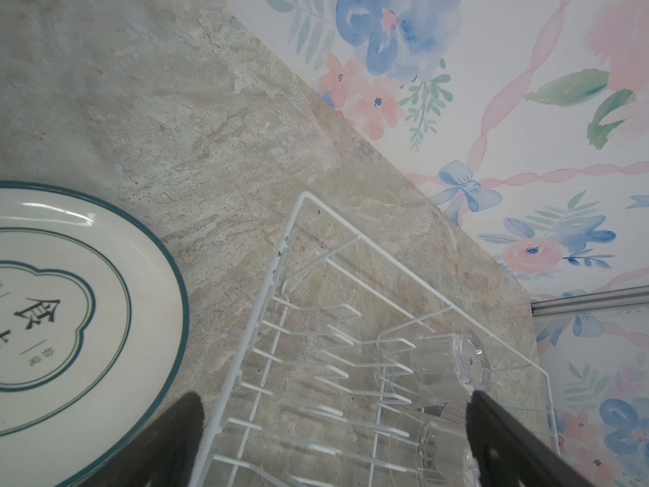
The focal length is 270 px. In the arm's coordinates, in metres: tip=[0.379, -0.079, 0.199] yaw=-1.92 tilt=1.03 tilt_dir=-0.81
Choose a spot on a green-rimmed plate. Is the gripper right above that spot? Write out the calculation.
Green-rimmed plate: pixel (58, 315)
Where the gripper would land: (199, 390)
Error right in the image ≈ -0.100 m
Error up in the image ≈ 0.044 m
Image right, in the arm's axes = (cos(yaw), sin(yaw)) = (cos(-1.92), sin(-1.92)) = (-0.342, -0.940)
Image up, in the arm's axes = (-sin(yaw), cos(yaw)) = (0.940, -0.342)
Move = error right × image right + error up × image up = -0.100 × (-0.342, -0.940) + 0.044 × (0.940, -0.342) = (0.076, 0.079) m
Goal = tip + move = (0.379, -0.079) + (0.076, 0.079) = (0.455, 0.000) m
Distance to move = √(0.076² + 0.079²) = 0.110 m
Lined up (within 0.02 m)? 0.110 ≥ 0.02, so no
